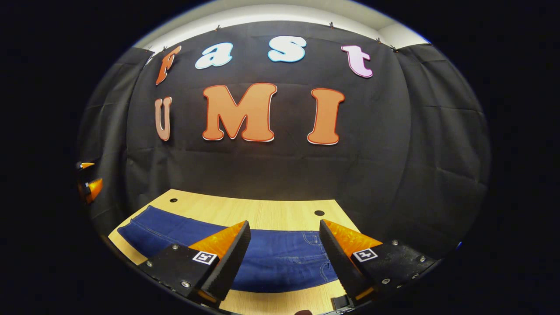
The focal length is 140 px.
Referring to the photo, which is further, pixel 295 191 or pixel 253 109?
pixel 295 191

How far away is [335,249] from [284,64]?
728 mm

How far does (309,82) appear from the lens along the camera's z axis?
532mm

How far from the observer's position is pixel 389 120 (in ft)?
1.829

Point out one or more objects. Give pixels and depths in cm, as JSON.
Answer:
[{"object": "table", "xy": [245, 209], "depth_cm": 61.4}, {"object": "jeans", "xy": [267, 263], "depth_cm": 30.1}]

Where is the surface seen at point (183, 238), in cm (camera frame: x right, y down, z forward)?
(-34.8, 31.5, 33.7)

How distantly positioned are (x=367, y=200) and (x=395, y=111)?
23.52 inches

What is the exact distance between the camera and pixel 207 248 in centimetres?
7.8

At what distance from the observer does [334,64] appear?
0.503 meters

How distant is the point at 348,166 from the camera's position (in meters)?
0.652

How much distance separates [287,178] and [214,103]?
20.88 inches

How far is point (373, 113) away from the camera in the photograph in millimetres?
566

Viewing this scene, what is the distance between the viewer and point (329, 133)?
597 millimetres

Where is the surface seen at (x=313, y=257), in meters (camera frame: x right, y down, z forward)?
(0.100, 0.339, 0.330)

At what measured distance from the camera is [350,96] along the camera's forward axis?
55.0 cm

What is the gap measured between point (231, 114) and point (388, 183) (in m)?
0.907

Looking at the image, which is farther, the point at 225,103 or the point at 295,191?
the point at 295,191
